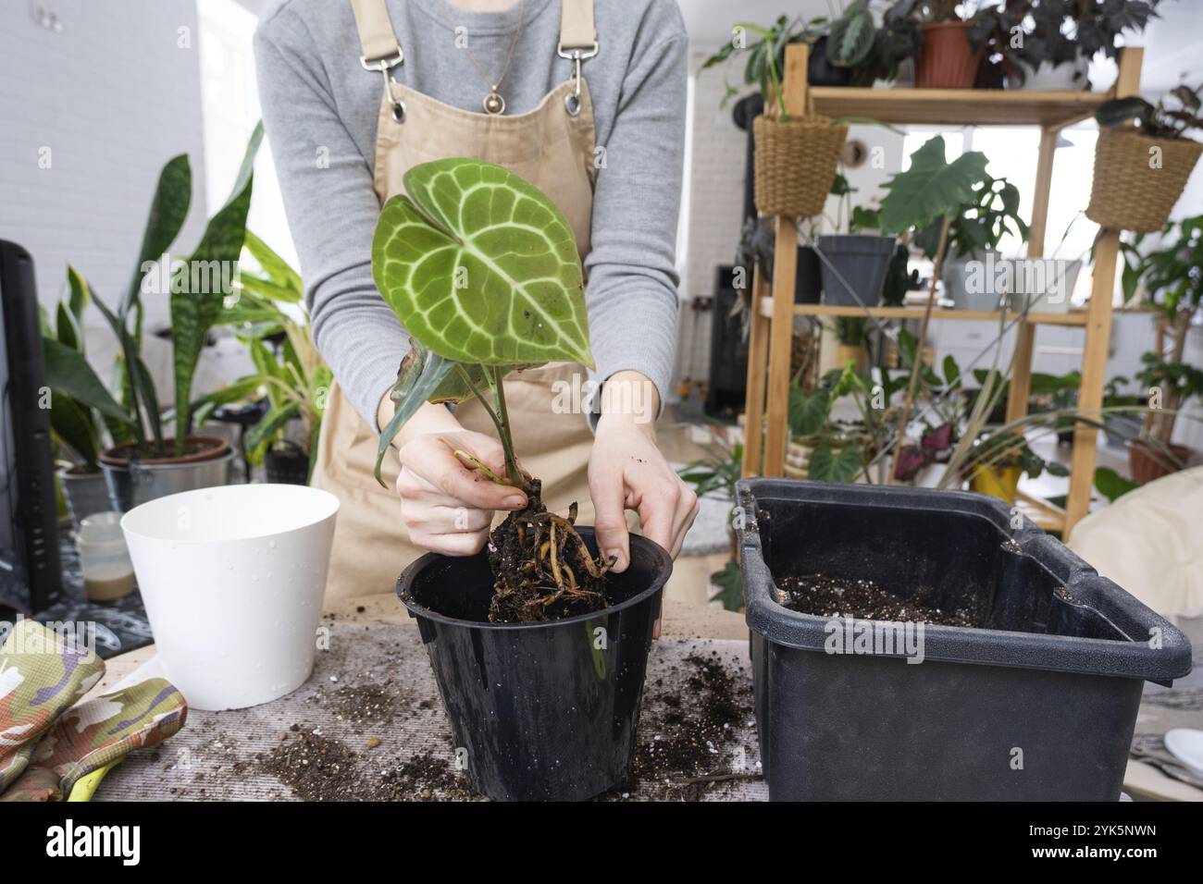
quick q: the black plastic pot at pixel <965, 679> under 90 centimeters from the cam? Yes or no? yes
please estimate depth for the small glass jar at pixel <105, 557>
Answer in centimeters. 116 centimeters
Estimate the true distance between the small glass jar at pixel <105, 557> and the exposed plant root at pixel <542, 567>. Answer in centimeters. 79 centimeters
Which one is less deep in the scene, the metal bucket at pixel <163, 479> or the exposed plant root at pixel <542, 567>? the exposed plant root
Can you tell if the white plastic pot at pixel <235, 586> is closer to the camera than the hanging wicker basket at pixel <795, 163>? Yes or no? yes
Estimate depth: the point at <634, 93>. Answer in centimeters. 88 centimeters
